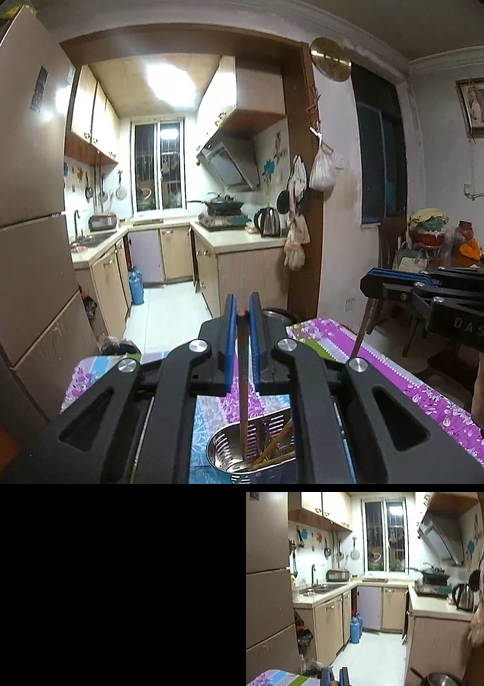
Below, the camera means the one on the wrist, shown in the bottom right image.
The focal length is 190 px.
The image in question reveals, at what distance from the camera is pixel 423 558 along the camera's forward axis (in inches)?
118.07

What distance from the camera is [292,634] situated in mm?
1062

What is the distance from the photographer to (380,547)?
3.29 meters

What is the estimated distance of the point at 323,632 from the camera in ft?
5.48

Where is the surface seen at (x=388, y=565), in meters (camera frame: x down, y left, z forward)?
(-0.422, -0.423, 3.324)

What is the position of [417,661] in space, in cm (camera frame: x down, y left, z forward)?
(54.8, -43.3, 136.1)

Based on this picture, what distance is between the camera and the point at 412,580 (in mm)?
2965

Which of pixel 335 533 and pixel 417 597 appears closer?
pixel 417 597

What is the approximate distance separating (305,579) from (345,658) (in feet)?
3.69

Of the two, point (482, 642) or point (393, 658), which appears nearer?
point (482, 642)

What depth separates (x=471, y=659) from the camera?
1.20 meters

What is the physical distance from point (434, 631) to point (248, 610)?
1.21 meters

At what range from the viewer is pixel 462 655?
49.99 inches

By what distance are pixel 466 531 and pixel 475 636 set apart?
3.402ft

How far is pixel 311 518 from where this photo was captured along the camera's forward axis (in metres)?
2.01

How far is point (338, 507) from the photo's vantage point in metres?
2.44

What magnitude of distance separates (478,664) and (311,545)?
7.939 feet

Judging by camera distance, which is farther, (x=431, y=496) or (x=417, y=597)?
(x=417, y=597)

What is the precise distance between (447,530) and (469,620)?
95.7cm

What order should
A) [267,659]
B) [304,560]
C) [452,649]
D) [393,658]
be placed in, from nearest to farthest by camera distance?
[267,659] < [452,649] < [393,658] < [304,560]

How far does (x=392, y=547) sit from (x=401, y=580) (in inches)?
25.93

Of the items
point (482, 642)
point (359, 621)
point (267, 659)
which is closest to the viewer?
point (267, 659)

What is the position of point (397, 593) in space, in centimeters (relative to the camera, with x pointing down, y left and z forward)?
(6.2, -47.4, 272.5)
